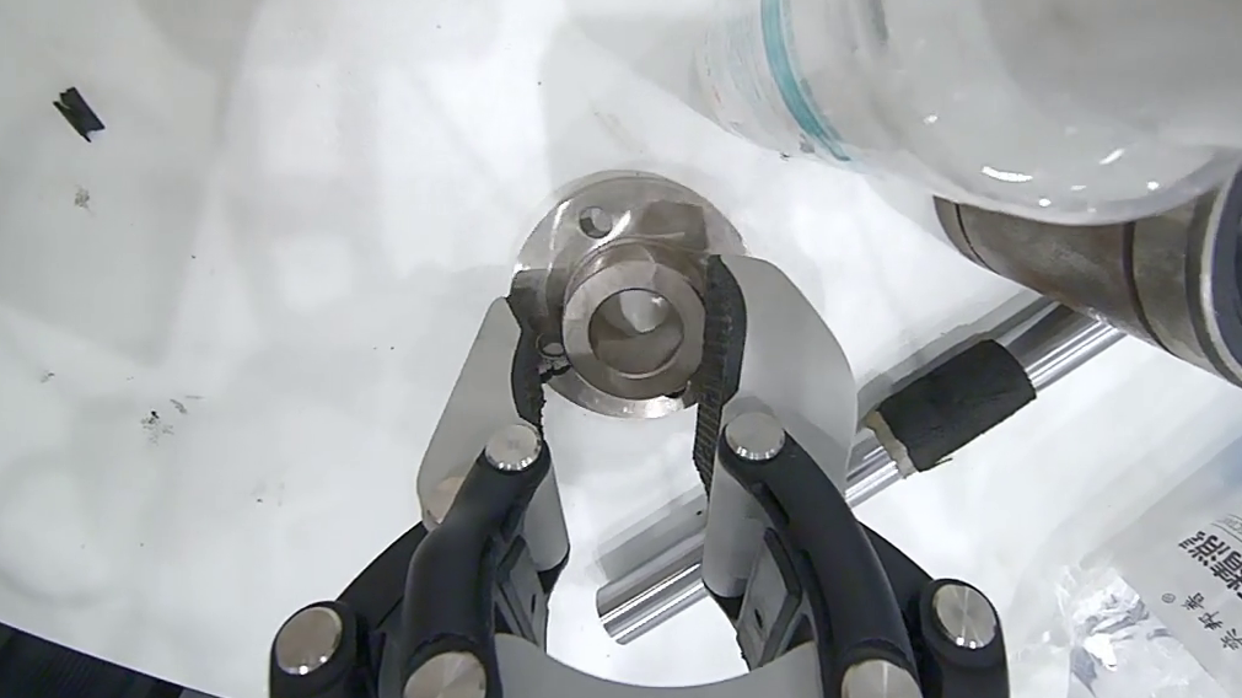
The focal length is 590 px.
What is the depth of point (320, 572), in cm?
15.8
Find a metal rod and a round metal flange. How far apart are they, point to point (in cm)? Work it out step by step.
Metal rod: at (1048, 338), depth ≈ 13.7 cm
Round metal flange: at (611, 274), depth ≈ 12.0 cm
Gap across the image ≈ 10.4 cm
Depth gap = 13.7 − 12.0 = 1.7 cm
Total distance = √(gap across the image² + depth gap²) = √(10.4² + 1.7²) = 10.5 cm
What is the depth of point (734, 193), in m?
0.134
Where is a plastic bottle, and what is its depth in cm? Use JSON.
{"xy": [1206, 631], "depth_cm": 13.5}
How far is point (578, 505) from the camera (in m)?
0.157
